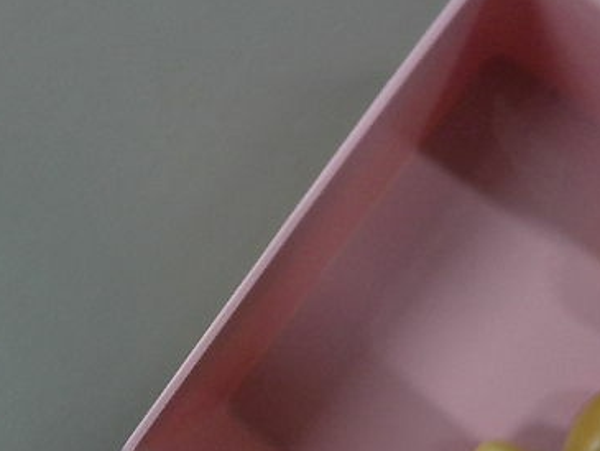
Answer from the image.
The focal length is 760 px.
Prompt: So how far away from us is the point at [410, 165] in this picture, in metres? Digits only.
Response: 0.356

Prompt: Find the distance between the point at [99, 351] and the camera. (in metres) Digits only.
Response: 0.384

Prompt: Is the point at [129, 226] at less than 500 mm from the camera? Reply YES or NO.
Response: YES.

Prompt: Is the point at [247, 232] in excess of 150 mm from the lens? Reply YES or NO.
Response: YES.

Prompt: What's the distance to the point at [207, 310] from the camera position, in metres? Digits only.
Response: 0.374

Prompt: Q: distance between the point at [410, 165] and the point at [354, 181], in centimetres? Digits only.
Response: 6.6

